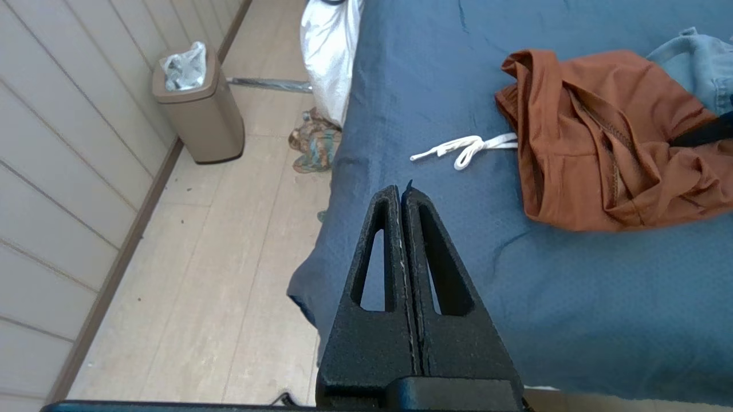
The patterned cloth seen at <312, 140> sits one hundred twenty-seven centimetres from the camera.
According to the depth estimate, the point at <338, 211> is fifty-three centimetres from the camera.
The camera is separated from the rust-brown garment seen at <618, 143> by forty-three centimetres.
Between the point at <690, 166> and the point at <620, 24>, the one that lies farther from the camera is the point at <620, 24>.
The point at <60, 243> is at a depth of ninety centimetres.
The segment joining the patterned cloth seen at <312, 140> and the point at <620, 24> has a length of eighty-nine centimetres.
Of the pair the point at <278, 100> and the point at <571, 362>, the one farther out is the point at <278, 100>.
